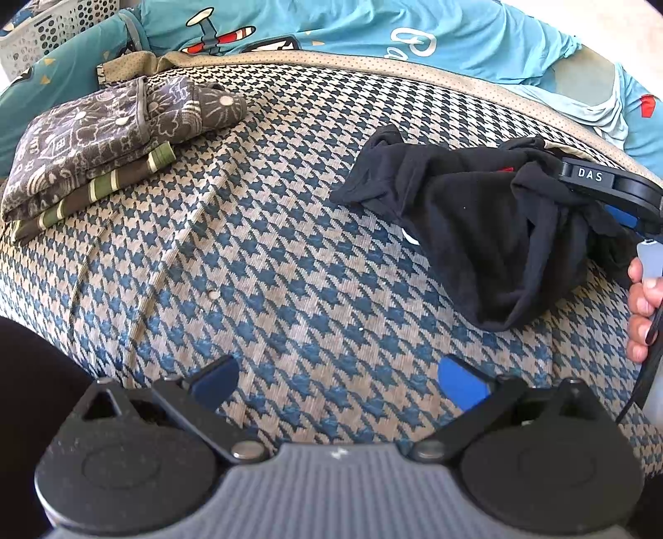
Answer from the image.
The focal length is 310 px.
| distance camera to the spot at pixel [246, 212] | 10 inches |
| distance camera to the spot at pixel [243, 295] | 9 inches |
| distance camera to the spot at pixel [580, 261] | 8 inches |
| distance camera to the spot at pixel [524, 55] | 13 inches |
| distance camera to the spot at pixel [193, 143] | 12 inches |
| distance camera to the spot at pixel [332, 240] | 10 inches |
